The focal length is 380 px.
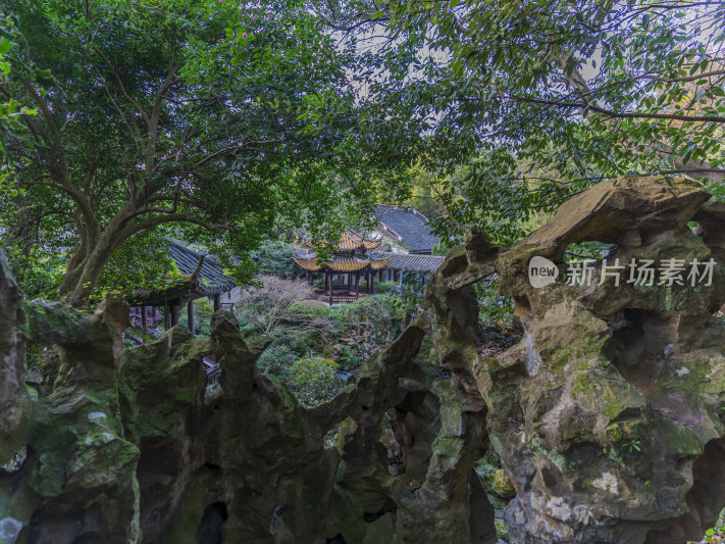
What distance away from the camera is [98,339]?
7.40 feet

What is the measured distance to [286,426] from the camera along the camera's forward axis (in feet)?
10.8

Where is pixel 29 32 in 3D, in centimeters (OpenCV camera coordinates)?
(-302, -217, 330)

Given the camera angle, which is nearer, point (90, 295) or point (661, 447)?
point (661, 447)

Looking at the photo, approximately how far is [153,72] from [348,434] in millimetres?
4593

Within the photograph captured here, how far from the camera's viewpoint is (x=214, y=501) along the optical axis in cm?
317

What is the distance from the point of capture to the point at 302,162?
457 cm

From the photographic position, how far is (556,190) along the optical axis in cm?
416

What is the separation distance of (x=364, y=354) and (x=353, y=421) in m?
7.63

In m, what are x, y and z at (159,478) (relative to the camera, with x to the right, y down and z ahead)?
(-1.49, 1.51, 2.71)

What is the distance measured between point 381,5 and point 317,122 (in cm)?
164

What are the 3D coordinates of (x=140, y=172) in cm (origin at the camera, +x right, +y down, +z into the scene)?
(-238, -106, 395)

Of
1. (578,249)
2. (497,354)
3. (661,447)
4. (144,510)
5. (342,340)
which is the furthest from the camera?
(342,340)

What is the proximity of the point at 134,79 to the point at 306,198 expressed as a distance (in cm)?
236

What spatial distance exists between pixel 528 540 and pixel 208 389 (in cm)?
265

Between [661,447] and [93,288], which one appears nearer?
[661,447]

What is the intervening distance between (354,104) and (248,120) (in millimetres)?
1282

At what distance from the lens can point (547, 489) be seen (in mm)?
2286

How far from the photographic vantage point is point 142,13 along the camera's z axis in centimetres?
375

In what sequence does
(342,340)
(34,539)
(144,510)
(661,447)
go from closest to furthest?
1. (34,539)
2. (661,447)
3. (144,510)
4. (342,340)

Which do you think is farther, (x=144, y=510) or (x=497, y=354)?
(x=497, y=354)

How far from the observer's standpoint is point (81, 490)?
1818mm

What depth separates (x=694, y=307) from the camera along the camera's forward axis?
255 cm
